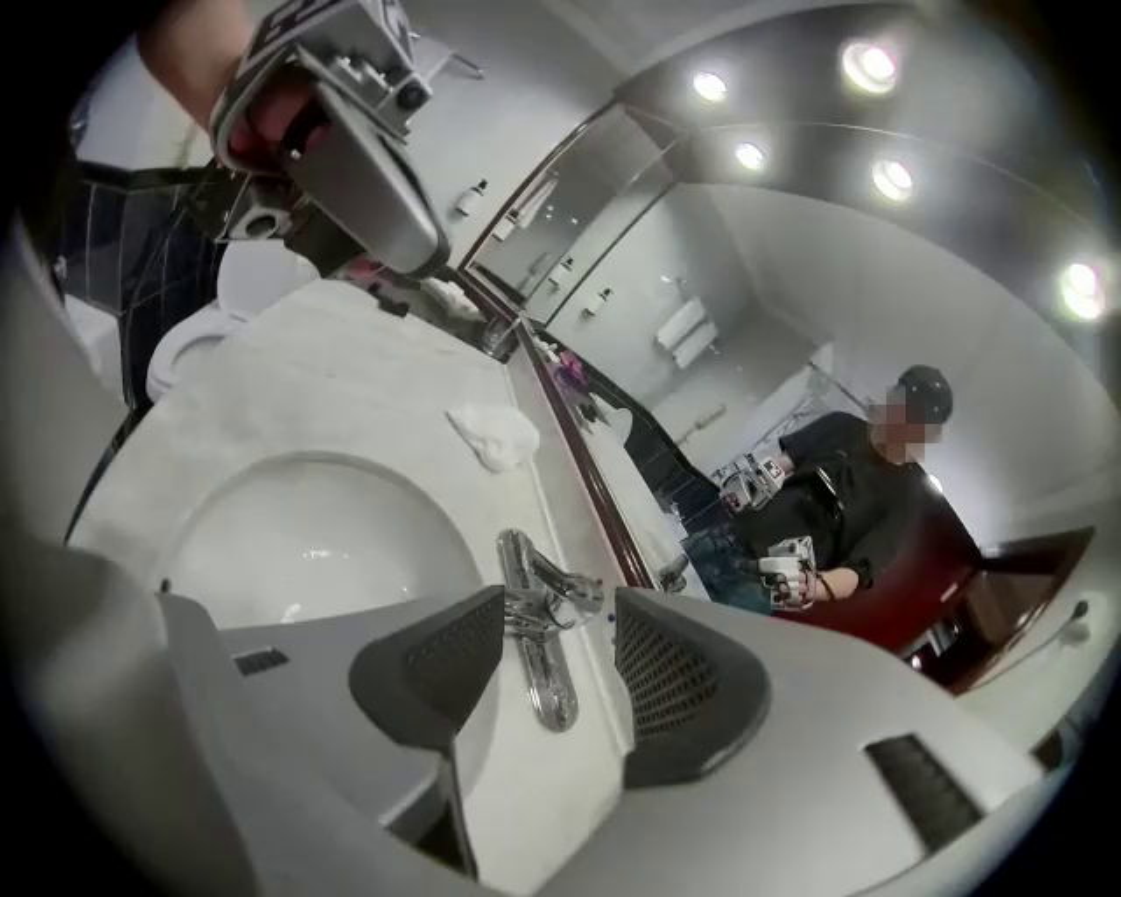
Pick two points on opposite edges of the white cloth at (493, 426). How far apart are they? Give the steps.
Physical size ≈ 14.1 cm
Endpoints: (477, 406), (521, 461)
Size in pixels = √((521 - 477)² + (461 - 406)²) = 70 px
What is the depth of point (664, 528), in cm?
86.2
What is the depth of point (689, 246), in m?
1.158
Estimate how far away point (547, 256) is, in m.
1.478
